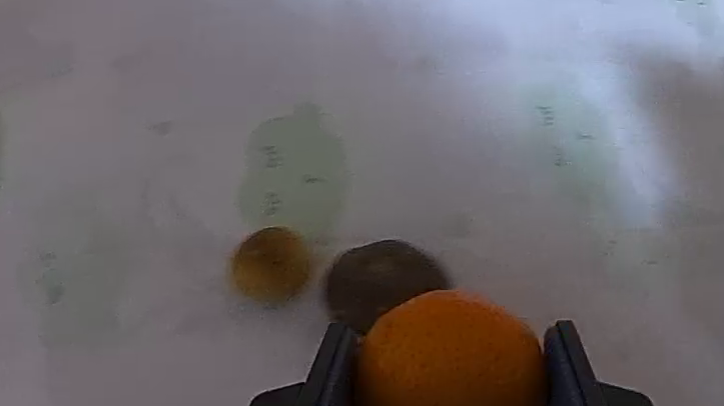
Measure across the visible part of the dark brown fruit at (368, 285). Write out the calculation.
Actual span ≈ 3.7 cm
Endpoints: (327, 308), (425, 254)
Span in pixels = √((425 − 327)² + (308 − 254)²) = 112 px
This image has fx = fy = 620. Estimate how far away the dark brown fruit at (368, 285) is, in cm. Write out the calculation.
Depth = focal length × actual span ÷ span in pixels = 620 × 3.7 ÷ 112 = 20.5 cm
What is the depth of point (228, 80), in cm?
25.3
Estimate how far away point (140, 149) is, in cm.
22.7
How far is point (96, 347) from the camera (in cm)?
18.2
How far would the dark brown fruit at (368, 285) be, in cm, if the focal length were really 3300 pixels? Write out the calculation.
Depth = focal length × actual span ÷ span in pixels = 3300 × 3.7 ÷ 112 = 109.0 cm
